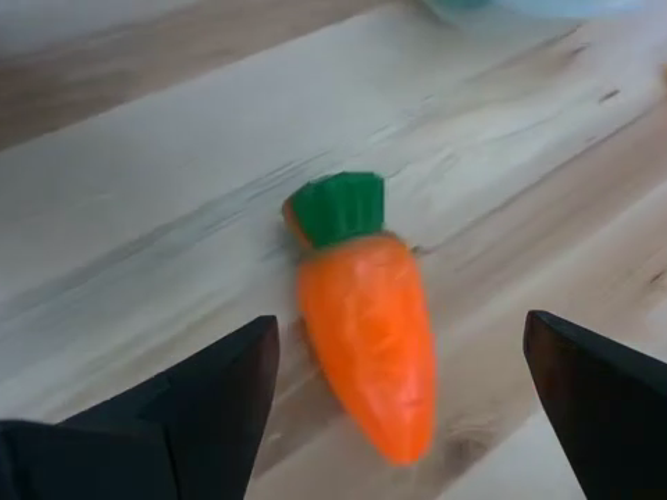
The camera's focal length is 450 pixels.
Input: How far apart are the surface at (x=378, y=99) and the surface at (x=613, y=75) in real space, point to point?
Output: 0.127 m
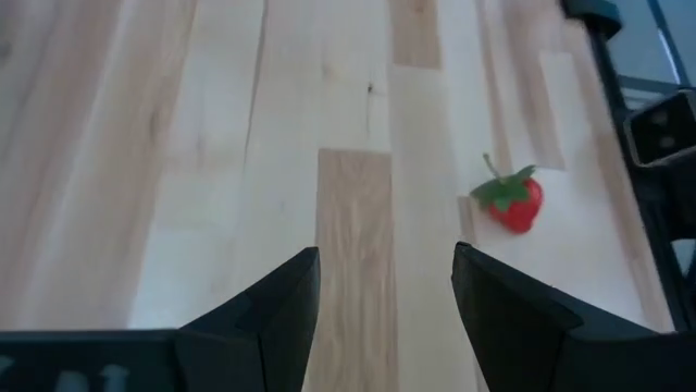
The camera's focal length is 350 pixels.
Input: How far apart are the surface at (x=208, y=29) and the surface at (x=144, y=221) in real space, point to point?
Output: 0.136 m
